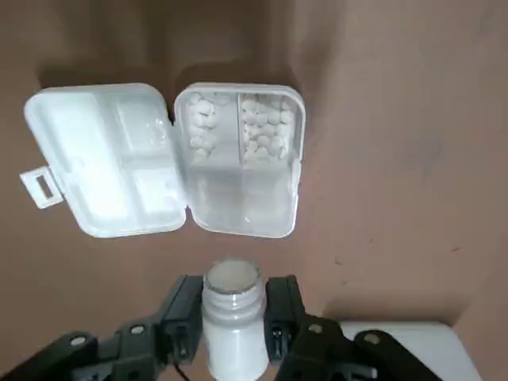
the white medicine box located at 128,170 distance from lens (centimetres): 20.2
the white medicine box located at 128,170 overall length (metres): 0.152
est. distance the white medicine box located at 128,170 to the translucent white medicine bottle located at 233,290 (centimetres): 12.5
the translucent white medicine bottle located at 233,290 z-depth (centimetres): 11.6
